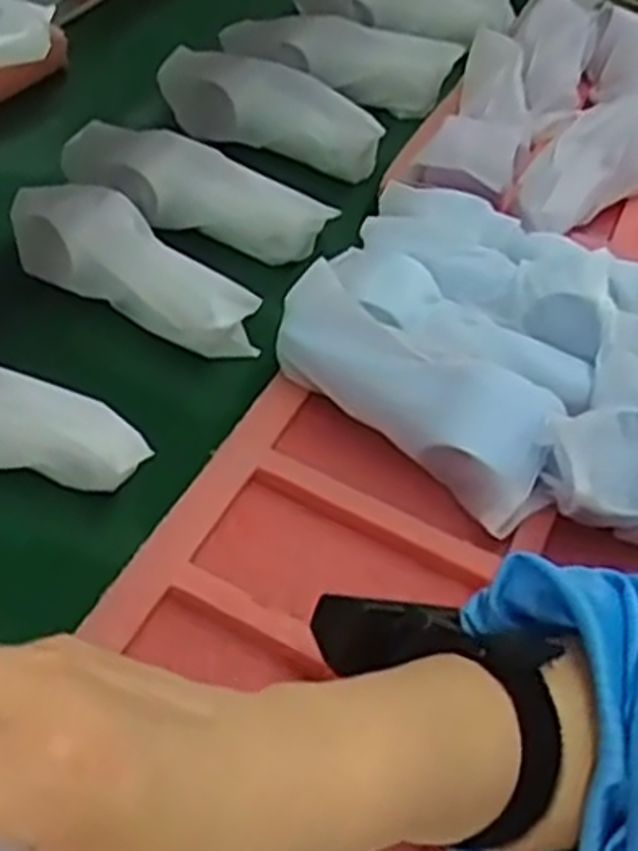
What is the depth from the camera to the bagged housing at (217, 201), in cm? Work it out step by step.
Edge pixels: (69, 139), (314, 243)
Physical size across the view ~ 19.1 cm
Size in the image = sqrt((314 - 69)**2 + (243 - 139)**2) = 266 px
Focal length ~ 950 px
Distance from the camera = focal length * physical size / size in the image = 950 * 19.1 / 266 = 68.2 cm
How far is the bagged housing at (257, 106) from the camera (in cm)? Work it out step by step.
Edge pixels: (157, 77), (379, 142)
Physical size across the view ~ 18.6 cm
Size in the image = sqrt((379 - 157)**2 + (142 - 77)**2) = 231 px
Distance from the camera = focal length * physical size / size in the image = 950 * 18.6 / 231 = 76.5 cm
